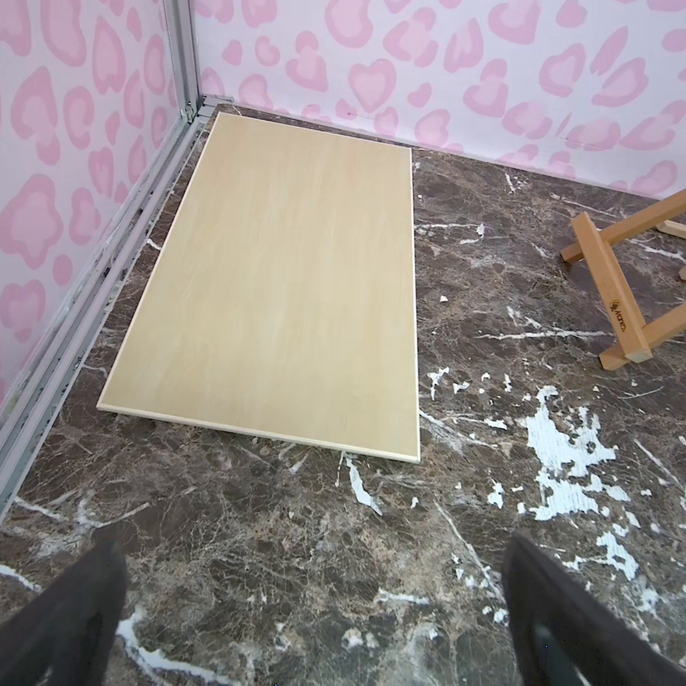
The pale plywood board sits 41.7 centimetres from the camera.
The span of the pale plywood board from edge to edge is 29.9 centimetres.
